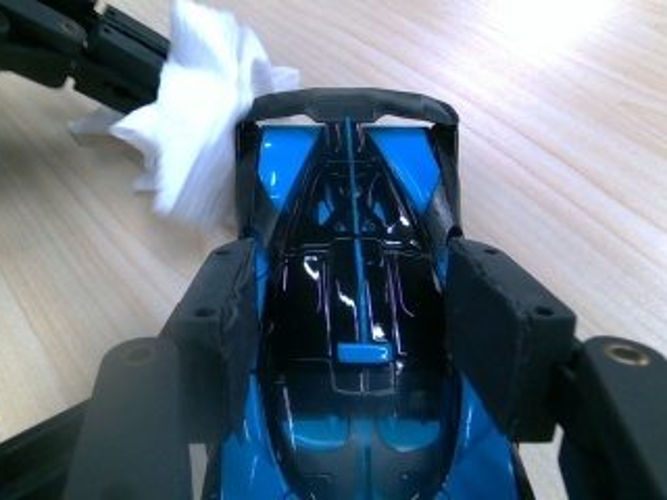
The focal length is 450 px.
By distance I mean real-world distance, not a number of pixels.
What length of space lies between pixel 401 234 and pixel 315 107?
2.11 inches

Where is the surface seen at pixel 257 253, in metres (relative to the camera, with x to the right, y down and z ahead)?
(-0.017, 0.001, 0.102)

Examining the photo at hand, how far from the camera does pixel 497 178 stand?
16.9cm

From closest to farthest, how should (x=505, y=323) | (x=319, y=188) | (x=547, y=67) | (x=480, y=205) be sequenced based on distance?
1. (x=505, y=323)
2. (x=319, y=188)
3. (x=480, y=205)
4. (x=547, y=67)

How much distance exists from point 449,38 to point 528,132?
0.069 meters

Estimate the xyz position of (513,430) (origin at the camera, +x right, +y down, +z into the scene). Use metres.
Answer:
(0.028, 0.028, 0.071)

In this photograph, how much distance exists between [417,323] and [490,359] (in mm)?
18

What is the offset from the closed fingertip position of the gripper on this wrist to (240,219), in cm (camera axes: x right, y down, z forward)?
(-2.7, -1.4, 0.2)

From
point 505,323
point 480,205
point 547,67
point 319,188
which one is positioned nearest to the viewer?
point 505,323

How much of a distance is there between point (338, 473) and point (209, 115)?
10.8 centimetres

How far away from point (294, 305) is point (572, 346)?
0.160ft

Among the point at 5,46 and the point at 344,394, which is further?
the point at 5,46

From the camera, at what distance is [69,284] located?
0.138m

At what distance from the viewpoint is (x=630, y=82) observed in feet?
0.671

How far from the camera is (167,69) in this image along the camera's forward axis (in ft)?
0.471

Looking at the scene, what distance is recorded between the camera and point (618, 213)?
162mm

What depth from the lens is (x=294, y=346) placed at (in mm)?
87

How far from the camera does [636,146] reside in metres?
0.181

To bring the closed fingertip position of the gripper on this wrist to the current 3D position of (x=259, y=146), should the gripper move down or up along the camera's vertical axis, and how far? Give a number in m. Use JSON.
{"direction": "up", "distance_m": 0.035}

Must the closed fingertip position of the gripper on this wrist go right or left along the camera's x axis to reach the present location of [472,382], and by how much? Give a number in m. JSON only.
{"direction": "right", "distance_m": 0.021}

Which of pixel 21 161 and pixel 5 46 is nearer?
pixel 5 46

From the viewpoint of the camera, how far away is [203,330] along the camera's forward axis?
66 millimetres

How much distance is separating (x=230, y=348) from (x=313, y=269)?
0.096 feet

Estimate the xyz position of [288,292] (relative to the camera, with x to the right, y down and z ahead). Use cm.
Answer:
(-0.9, 0.9, 9.2)

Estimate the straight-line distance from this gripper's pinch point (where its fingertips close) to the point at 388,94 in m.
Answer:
0.058

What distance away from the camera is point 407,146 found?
12.4cm

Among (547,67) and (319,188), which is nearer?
(319,188)
